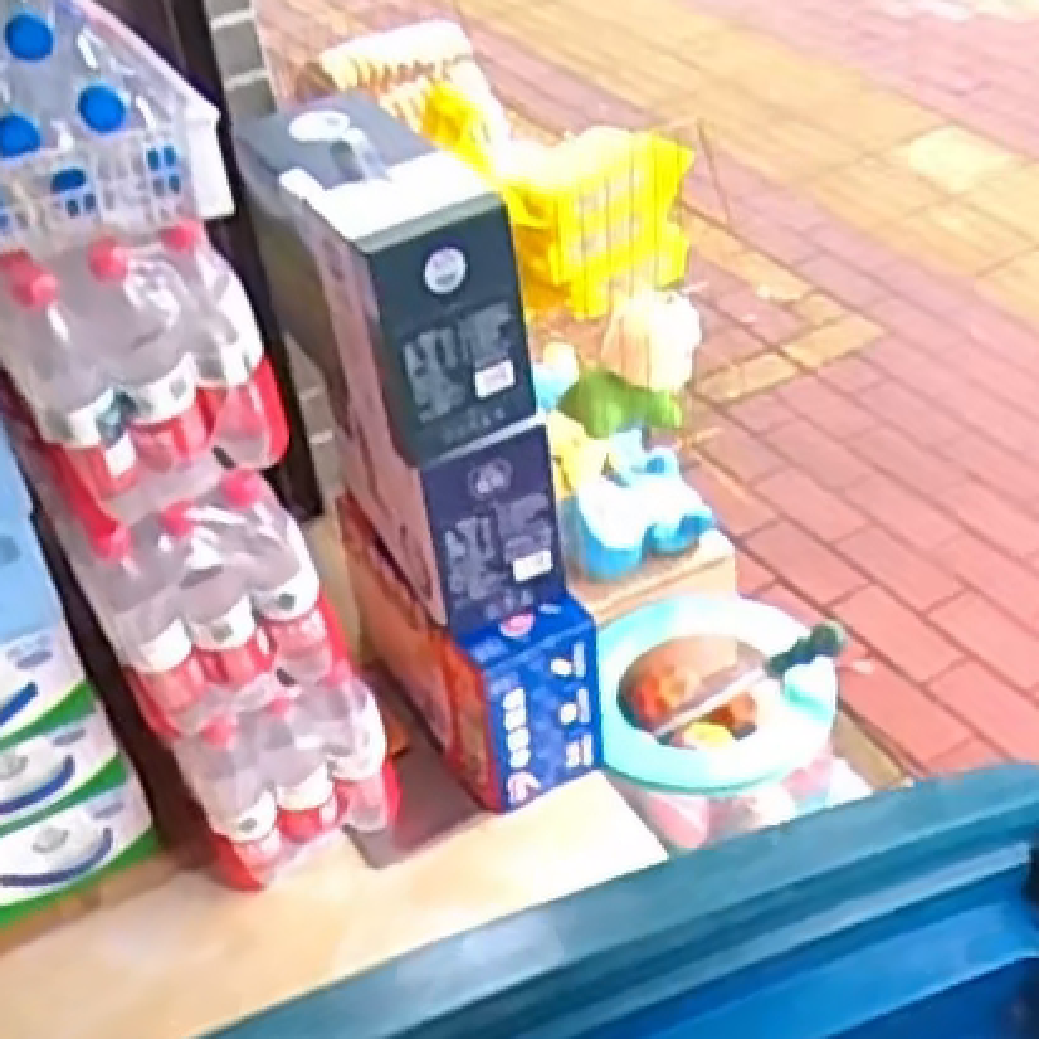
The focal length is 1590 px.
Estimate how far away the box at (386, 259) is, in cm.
142.1
